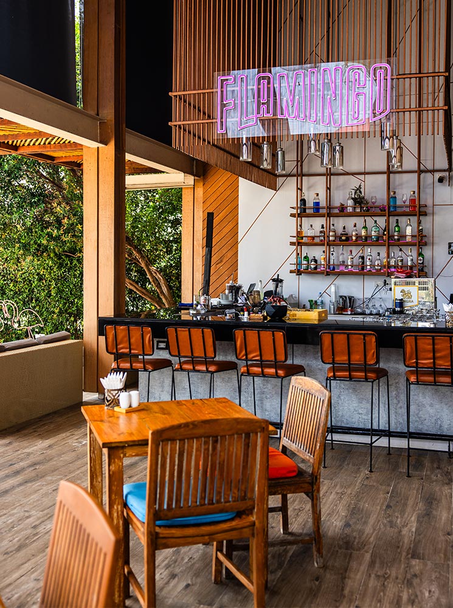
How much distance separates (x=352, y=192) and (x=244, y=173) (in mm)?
1842

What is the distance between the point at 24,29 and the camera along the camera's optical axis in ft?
20.4

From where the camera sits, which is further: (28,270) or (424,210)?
(28,270)

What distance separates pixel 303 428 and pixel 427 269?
6.41 meters

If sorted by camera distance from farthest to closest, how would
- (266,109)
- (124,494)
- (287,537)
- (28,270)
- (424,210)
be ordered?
(28,270) → (424,210) → (266,109) → (287,537) → (124,494)

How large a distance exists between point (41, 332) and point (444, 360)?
34.6 feet

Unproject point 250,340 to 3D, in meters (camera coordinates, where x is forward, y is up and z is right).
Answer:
(5.28, -0.31, 0.20)

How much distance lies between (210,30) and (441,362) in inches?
186

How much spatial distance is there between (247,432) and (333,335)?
2.66 meters

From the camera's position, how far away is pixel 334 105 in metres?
6.06

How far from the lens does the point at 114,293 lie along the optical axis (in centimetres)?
752

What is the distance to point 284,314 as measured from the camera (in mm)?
5887

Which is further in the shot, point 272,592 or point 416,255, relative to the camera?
point 416,255

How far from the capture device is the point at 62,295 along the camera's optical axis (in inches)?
530

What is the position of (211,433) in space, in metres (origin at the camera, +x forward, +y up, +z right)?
(2.40, -0.49, -0.06)

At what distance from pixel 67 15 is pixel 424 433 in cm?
567

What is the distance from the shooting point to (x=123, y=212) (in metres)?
7.64

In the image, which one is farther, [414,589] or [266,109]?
[266,109]

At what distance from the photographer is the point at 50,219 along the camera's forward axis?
13141 mm

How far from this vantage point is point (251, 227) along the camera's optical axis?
32.5 ft

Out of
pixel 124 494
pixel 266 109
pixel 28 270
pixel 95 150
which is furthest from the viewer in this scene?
pixel 28 270

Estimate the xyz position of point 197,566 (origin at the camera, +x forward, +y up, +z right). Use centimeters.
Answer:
(333, -138, -15)

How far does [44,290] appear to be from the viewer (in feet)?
43.7
